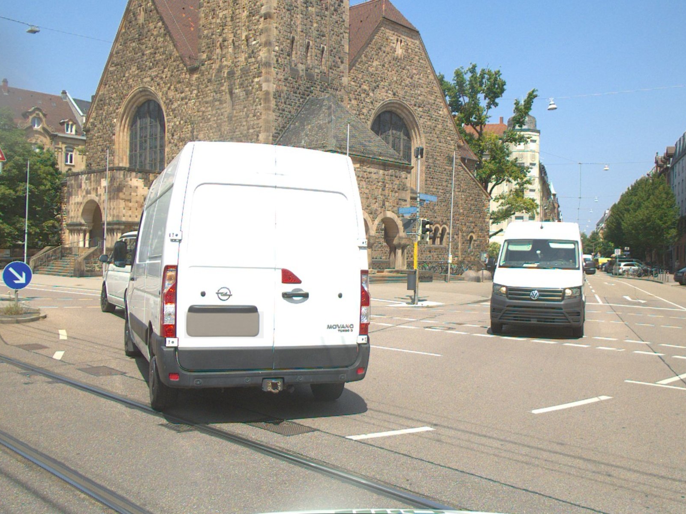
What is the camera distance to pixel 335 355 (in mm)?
6394

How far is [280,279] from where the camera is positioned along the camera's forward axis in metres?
6.25

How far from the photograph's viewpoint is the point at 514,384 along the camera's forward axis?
345 inches

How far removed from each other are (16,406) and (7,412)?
27cm

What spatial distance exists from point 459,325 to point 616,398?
29.3 feet

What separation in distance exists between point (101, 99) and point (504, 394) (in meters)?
52.4

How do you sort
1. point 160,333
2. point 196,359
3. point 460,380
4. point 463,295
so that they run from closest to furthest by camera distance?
point 196,359 → point 160,333 → point 460,380 → point 463,295

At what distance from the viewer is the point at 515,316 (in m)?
14.9

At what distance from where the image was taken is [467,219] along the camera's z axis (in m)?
62.0

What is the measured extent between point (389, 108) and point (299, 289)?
48.0 meters

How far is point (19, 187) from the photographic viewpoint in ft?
177

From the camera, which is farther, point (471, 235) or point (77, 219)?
point (471, 235)

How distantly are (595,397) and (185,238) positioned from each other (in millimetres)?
4986

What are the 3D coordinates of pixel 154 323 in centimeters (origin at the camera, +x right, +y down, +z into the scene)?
(-183, 62, 676)

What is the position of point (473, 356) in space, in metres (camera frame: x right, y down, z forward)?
(2.16, 1.56, 11.39)

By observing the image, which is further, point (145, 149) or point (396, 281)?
point (145, 149)

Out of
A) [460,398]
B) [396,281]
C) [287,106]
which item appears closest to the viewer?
[460,398]

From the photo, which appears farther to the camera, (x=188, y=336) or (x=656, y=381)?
(x=656, y=381)

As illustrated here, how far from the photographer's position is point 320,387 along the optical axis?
21.6 ft

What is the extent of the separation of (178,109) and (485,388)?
4248 cm

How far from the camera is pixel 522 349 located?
12.3 m

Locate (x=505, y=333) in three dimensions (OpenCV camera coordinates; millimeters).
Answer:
(3552, 1588, 15120)

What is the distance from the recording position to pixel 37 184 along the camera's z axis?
5644 cm
